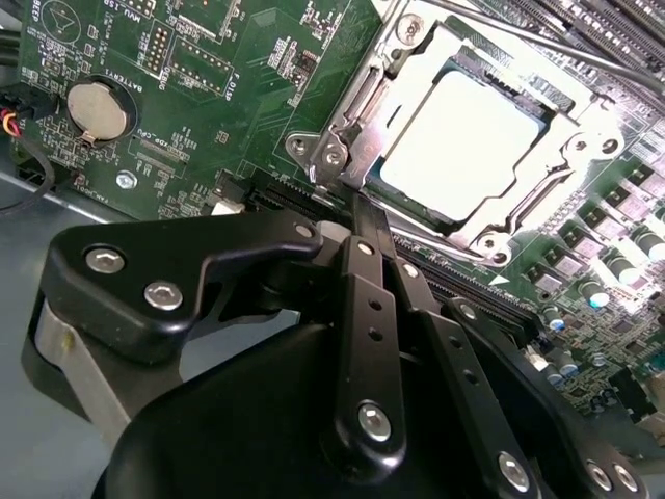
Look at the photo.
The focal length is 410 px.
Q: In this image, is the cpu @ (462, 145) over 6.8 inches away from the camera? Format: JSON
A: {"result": false}
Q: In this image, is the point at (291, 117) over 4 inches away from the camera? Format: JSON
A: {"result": true}
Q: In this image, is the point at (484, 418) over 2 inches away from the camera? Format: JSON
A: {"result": true}
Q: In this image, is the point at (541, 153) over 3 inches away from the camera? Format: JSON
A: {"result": true}
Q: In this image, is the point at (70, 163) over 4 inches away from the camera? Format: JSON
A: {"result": true}
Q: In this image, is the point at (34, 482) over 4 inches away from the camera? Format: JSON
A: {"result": true}
